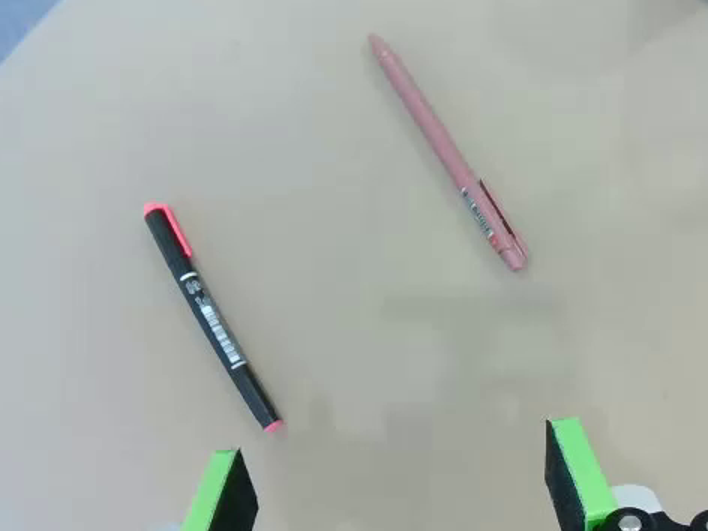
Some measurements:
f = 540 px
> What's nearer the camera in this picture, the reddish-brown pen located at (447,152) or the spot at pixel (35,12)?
the reddish-brown pen located at (447,152)
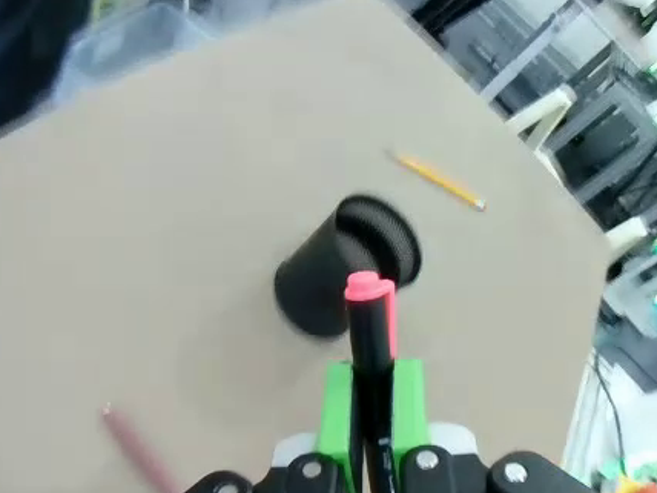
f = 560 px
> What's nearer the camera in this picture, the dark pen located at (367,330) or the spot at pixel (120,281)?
the dark pen located at (367,330)
